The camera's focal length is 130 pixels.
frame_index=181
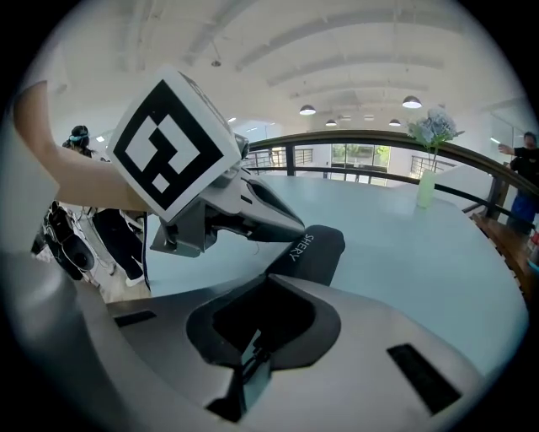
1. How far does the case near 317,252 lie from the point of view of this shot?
124 mm
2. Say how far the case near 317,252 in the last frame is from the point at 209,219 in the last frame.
113 mm
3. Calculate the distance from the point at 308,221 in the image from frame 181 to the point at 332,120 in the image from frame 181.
6328 mm
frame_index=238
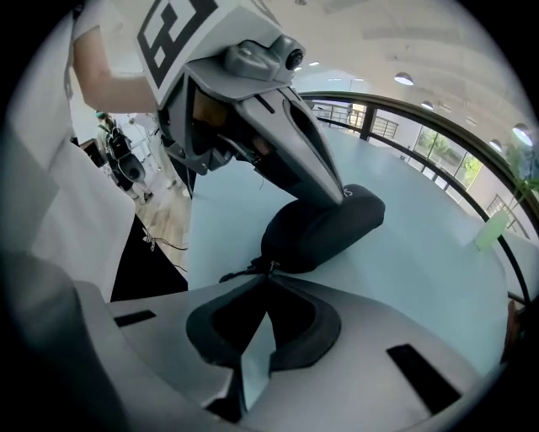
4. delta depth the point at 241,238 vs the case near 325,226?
43 mm
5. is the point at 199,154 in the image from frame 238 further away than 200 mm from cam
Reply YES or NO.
NO
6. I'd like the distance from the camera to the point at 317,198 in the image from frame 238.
107 mm
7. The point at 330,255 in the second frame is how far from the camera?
116 mm
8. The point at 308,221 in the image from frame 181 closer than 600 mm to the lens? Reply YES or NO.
YES
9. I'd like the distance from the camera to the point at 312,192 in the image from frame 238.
103 mm
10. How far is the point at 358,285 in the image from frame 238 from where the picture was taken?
110 mm
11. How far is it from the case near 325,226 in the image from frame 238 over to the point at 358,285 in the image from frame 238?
79 mm
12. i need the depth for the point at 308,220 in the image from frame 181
300 mm
